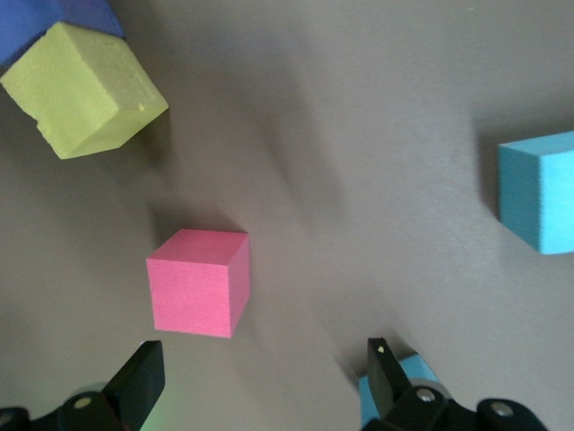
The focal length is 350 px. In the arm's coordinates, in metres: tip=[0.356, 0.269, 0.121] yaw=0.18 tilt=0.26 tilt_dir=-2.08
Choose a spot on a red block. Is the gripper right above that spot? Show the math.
Red block: pixel (197, 283)
Where the gripper would land: (299, 242)
Offset right in the picture ≈ -0.064 m
Offset up in the picture ≈ -0.011 m
Picture right, in the arm's axes = (cos(yaw), sin(yaw)) = (cos(0.18), sin(0.18)) = (0.984, 0.179)
Picture up, in the arm's axes = (-sin(yaw), cos(yaw)) = (-0.179, 0.984)
Move = offset right × picture right + offset up × picture up = -0.064 × (0.984, 0.179) + (-0.011) × (-0.179, 0.984) = (-0.061, -0.022) m
Target = tip + move = (0.356, 0.269) + (-0.061, -0.022) = (0.295, 0.247) m
Distance to move = √((-0.061)² + (-0.022)²) = 0.065 m
Lined up (within 0.02 m)? 0.065 ≥ 0.02, so no
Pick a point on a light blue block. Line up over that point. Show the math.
Light blue block: pixel (539, 189)
Where the gripper would land: (299, 242)
Offset right in the picture ≈ 0.142 m
Offset up in the picture ≈ 0.061 m
Picture right, in the arm's axes = (cos(yaw), sin(yaw)) = (cos(0.18), sin(0.18)) = (0.984, 0.179)
Picture up, in the arm's axes = (-sin(yaw), cos(yaw)) = (-0.179, 0.984)
Move = offset right × picture right + offset up × picture up = 0.142 × (0.984, 0.179) + 0.061 × (-0.179, 0.984) = (0.129, 0.085) m
Target = tip + move = (0.356, 0.269) + (0.129, 0.085) = (0.485, 0.354) m
Distance to move = √(0.129² + 0.085²) = 0.154 m
Lined up before moving (within 0.02 m)? 0.154 ≥ 0.02, so no
